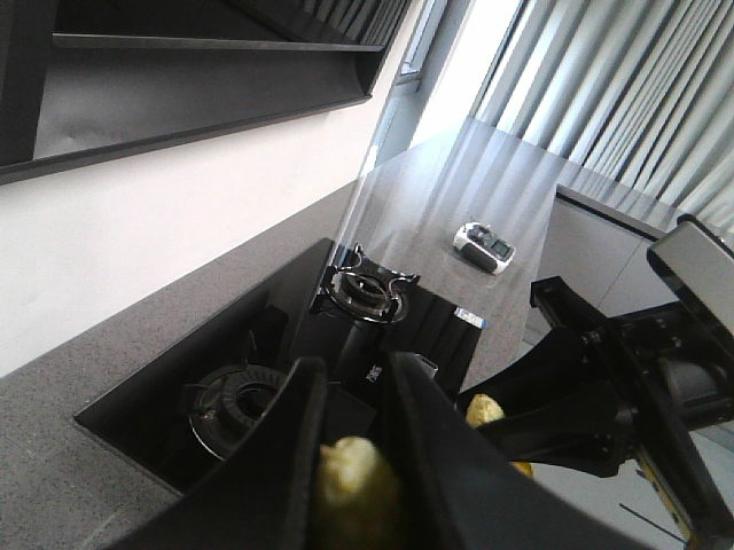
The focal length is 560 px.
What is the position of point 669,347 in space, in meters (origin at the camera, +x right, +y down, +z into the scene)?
(0.158, 0.049, 0.285)

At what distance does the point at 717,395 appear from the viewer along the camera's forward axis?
11.00 inches

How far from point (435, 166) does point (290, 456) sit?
2.06 metres

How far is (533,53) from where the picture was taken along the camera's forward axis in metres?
3.21

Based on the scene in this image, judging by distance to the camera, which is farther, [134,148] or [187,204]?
[187,204]

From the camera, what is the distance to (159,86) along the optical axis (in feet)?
1.90

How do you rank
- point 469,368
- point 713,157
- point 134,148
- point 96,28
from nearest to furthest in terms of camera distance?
point 96,28 < point 134,148 < point 469,368 < point 713,157

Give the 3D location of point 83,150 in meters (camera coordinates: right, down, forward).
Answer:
(-0.241, -0.088, 0.504)

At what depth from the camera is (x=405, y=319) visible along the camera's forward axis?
1.06m

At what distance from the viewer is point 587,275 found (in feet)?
8.92

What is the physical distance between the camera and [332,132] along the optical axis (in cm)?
127.9

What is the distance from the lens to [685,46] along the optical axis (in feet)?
9.48

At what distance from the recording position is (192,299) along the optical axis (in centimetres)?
89.4

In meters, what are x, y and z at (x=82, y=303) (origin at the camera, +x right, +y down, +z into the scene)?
(-0.347, 0.068, 0.722)

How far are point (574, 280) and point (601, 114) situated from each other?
1056 mm

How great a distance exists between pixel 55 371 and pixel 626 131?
3.19 metres

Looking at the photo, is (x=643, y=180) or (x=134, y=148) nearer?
(x=134, y=148)

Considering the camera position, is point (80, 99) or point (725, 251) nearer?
point (725, 251)

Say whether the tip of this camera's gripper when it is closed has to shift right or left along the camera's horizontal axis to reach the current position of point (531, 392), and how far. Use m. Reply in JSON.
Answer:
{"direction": "right", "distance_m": 0.095}

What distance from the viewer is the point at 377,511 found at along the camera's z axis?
0.09 meters

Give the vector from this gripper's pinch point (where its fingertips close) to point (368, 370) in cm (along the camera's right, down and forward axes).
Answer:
(2.3, 16.3, 77.4)

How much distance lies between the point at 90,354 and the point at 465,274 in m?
0.86

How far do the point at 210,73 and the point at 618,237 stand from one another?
2.39 m

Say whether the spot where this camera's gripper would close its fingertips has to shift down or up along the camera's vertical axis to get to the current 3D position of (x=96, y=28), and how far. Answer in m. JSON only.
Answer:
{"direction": "up", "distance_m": 0.206}

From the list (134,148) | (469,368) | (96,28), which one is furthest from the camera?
(469,368)

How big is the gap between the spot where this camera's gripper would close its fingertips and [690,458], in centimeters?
20.5

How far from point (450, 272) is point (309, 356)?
55.1 centimetres
